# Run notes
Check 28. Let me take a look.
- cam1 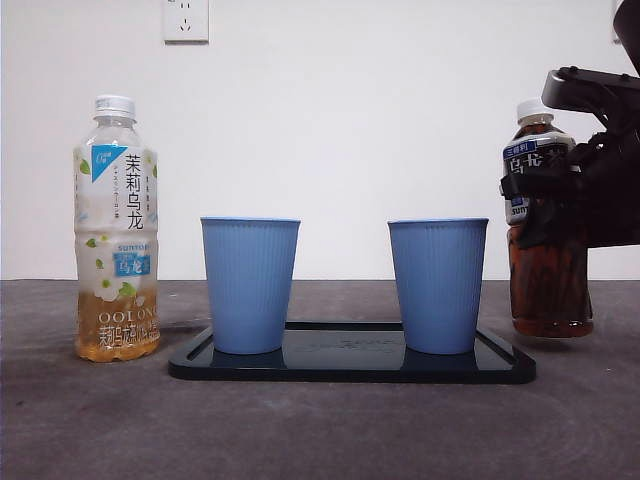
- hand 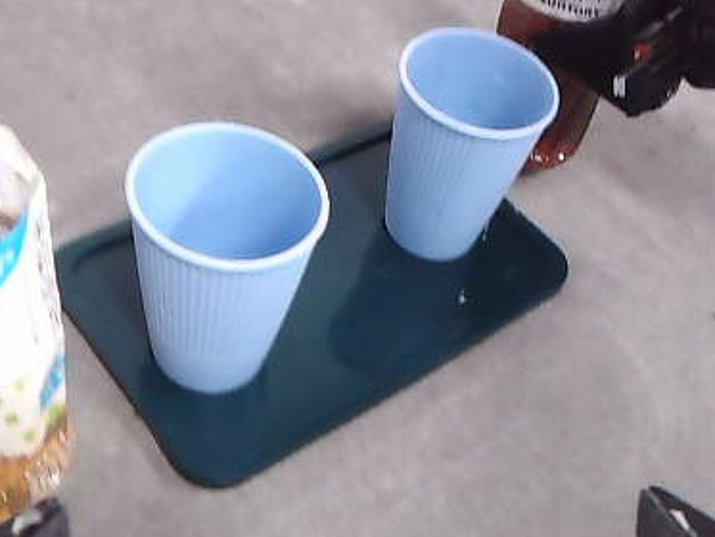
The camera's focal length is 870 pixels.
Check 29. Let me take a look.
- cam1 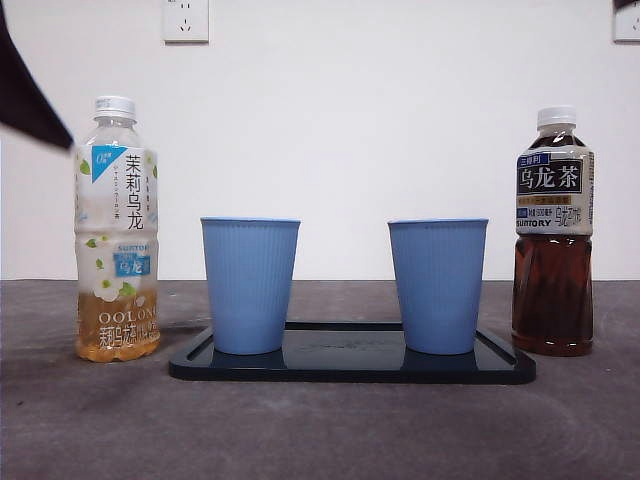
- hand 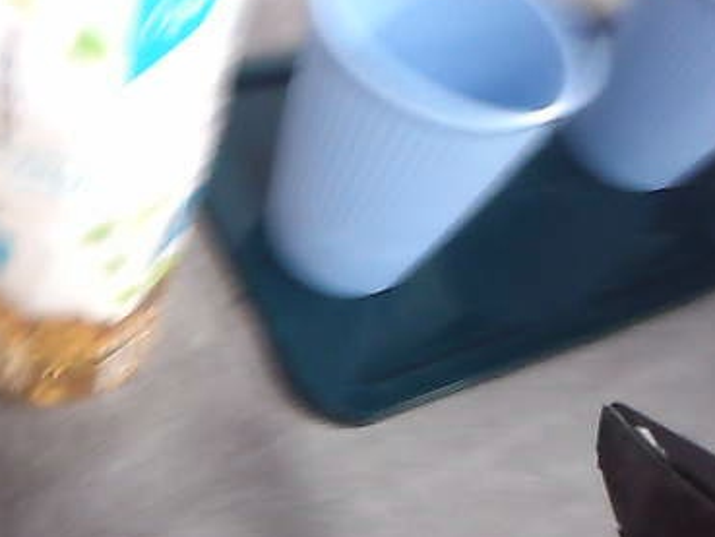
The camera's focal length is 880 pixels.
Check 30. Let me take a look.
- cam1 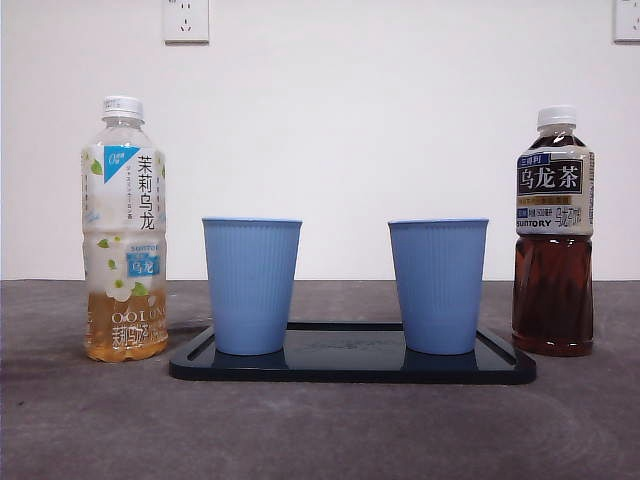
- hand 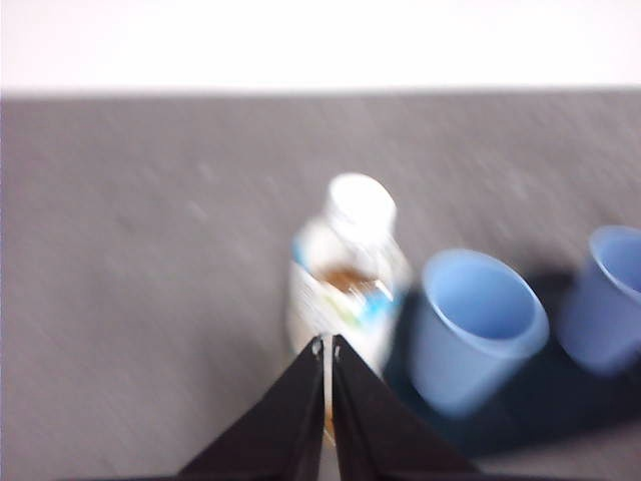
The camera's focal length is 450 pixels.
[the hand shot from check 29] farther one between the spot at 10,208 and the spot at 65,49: the spot at 10,208
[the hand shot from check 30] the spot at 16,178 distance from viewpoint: 20.3 inches
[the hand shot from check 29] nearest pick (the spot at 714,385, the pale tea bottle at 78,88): the pale tea bottle at 78,88
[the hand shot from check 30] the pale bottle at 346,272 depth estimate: 9.5 inches
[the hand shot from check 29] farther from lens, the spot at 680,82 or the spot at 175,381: the spot at 680,82
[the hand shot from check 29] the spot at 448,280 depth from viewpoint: 13.4 inches
